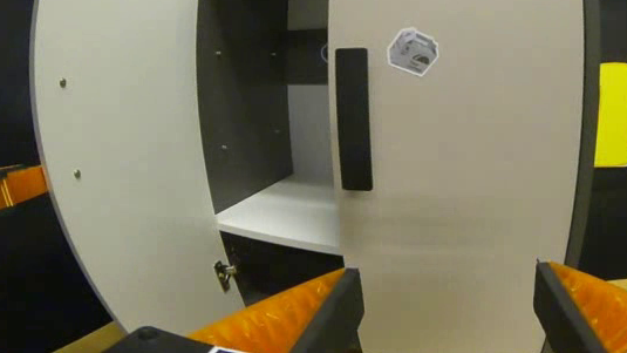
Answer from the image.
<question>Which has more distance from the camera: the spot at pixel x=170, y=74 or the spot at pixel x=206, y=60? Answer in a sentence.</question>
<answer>The spot at pixel x=206, y=60 is deeper.</answer>
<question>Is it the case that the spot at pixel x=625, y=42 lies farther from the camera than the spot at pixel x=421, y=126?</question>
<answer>yes</answer>
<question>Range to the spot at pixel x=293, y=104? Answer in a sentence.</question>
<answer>It's about 31.5 inches away.</answer>
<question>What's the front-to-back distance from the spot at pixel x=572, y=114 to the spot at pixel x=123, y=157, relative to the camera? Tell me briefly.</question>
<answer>Close to 4.7 inches.</answer>
